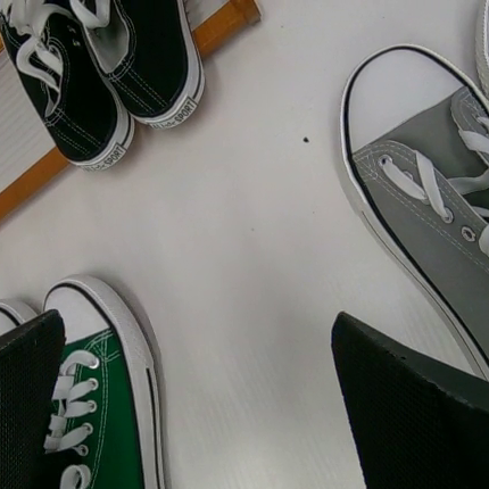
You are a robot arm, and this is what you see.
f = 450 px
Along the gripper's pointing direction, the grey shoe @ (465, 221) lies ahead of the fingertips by 9cm.
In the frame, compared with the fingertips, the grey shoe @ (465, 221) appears higher.
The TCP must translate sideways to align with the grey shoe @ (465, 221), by 14cm right.
